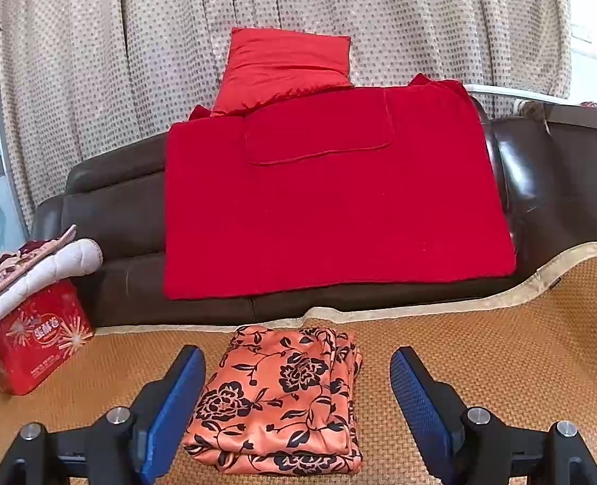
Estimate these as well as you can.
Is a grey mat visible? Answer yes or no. no
Point to a red box. <32, 342>
Would you say the spot at <55, 166> or the red blanket at <331, 199> is farther from the camera? spot at <55, 166>
What depth would a depth sensor at the camera report for the red cushion at <284, 65>? Give it in mm. Roughly is fine. Number only. 909
